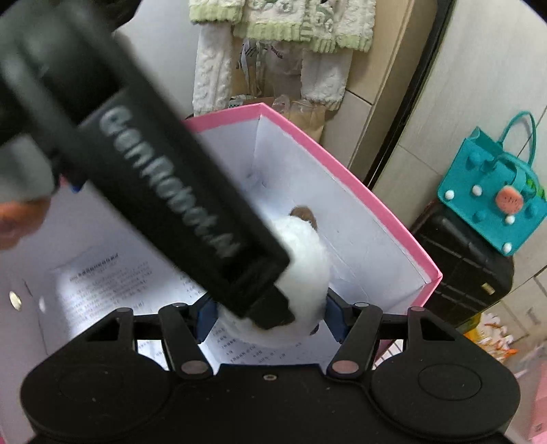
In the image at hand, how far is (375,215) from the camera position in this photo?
161 mm

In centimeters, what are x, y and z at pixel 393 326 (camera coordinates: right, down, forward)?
(4.5, 3.3, 8.1)

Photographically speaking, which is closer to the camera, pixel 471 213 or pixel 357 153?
pixel 471 213

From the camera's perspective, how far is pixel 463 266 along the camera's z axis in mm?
532

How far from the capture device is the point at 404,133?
2.277ft

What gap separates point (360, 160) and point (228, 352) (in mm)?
1072

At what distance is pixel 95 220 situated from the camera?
185 mm

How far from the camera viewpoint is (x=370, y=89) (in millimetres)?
793

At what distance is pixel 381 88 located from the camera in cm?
75.9

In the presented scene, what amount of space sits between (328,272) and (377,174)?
84.5 cm

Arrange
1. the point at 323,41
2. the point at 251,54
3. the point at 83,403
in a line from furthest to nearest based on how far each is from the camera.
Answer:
1. the point at 251,54
2. the point at 323,41
3. the point at 83,403

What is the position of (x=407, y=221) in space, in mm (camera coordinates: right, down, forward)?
(520, -58, 860)

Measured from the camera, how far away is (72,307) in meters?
0.180

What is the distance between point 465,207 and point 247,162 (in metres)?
0.591

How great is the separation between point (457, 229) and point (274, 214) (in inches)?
21.45

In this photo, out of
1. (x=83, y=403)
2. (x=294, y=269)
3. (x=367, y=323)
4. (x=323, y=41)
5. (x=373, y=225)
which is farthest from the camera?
(x=323, y=41)

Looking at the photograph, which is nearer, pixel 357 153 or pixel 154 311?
pixel 154 311

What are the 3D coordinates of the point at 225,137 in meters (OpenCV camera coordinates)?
(-0.039, -0.087, 0.209)

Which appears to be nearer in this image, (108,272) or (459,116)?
(108,272)

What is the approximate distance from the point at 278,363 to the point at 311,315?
101 millimetres

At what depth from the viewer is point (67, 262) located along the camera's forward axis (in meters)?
0.192

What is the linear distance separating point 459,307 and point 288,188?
719 mm

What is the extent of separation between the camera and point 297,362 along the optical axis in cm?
19.1
